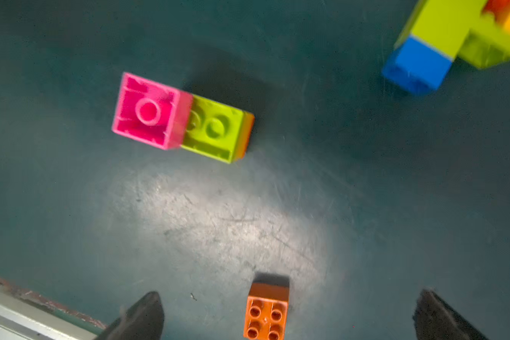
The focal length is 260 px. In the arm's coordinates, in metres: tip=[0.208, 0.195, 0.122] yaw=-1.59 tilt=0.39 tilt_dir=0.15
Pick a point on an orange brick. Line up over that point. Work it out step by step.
Orange brick: pixel (265, 313)
Spot straight below the gripper: (297, 215)
Offset right in the image ≈ -0.025 m
Offset up in the image ≈ -0.069 m
Image right, in the arm's axes = (cos(yaw), sin(yaw)) = (cos(-1.59), sin(-1.59)) = (-0.019, -1.000)
Image up, in the arm's axes = (-sin(yaw), cos(yaw)) = (1.000, -0.019)
Move = offset right × image right + offset up × image up = -0.025 × (-0.019, -1.000) + (-0.069) × (1.000, -0.019) = (-0.069, 0.026) m
Target = tip + move = (0.208, 0.195) + (-0.069, 0.026) = (0.139, 0.221) m
Distance to move = √((-0.069)² + 0.026²) = 0.074 m
Lined up before moving (within 0.02 m)? 0.074 ≥ 0.02, so no
